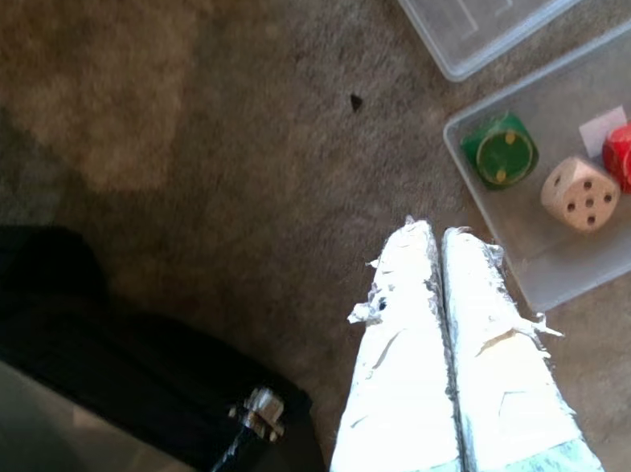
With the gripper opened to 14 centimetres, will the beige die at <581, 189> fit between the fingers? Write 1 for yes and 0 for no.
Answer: 1
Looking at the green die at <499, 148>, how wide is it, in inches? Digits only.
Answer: 1.9
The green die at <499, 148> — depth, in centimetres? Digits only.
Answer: 41.1
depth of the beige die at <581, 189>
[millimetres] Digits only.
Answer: 423
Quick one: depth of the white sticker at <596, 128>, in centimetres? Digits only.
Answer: 45.3
